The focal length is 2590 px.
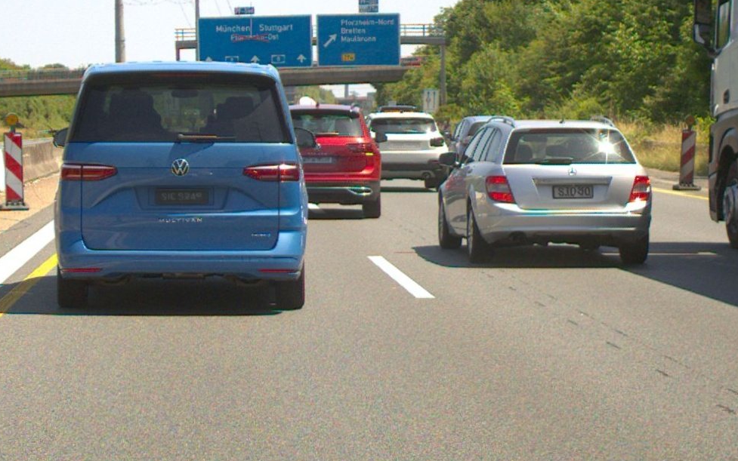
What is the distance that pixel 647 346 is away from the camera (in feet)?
55.3

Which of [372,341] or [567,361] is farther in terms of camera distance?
[372,341]

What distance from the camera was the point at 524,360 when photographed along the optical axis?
621 inches

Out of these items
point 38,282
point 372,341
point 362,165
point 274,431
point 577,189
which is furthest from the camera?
point 362,165

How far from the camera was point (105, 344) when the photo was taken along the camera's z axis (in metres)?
16.7

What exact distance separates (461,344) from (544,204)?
8.06m

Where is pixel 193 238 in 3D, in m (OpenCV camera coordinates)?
(-1.27, 0.06, 18.75)

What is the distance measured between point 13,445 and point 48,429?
0.56 metres

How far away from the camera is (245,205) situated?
18.8 metres

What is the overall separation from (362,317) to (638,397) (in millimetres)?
5461

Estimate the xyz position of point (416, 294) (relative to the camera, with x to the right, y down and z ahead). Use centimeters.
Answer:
(39, 52, 2120)

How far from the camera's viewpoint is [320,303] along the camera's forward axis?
1939 centimetres

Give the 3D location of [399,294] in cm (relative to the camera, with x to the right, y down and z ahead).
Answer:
(25, 52, 2123)

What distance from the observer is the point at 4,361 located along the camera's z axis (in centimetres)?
1547

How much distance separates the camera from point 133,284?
762 inches

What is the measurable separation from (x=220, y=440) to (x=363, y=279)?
36.8 feet

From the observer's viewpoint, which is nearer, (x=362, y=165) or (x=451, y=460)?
(x=451, y=460)

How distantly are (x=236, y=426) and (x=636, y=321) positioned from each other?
6.83 metres

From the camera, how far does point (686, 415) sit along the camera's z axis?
42.9 feet

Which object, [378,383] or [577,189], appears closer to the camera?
[378,383]

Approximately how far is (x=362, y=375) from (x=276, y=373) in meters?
0.56

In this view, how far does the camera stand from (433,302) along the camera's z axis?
67.6 feet

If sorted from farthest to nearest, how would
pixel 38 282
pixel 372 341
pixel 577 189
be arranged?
1. pixel 577 189
2. pixel 38 282
3. pixel 372 341
